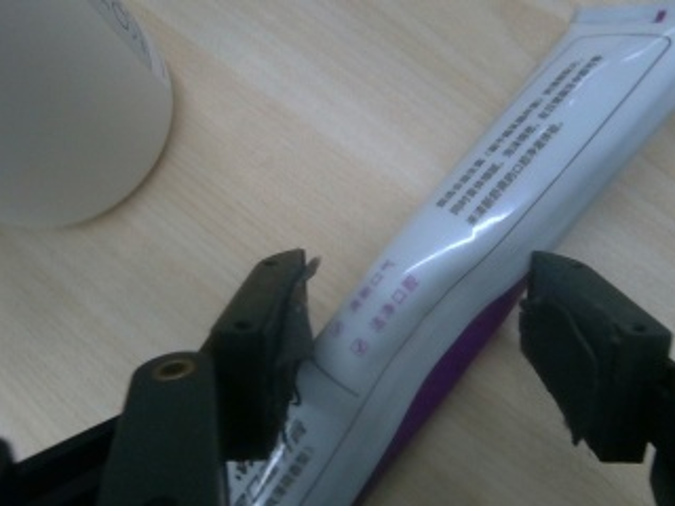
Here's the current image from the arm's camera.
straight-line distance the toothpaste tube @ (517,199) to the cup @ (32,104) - 108 mm
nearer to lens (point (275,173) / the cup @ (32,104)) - the cup @ (32,104)
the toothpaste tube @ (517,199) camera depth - 99 mm
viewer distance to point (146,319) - 139 mm
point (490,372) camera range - 123 mm
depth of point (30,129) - 107 mm
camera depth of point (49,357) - 142 mm
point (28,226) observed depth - 141 mm
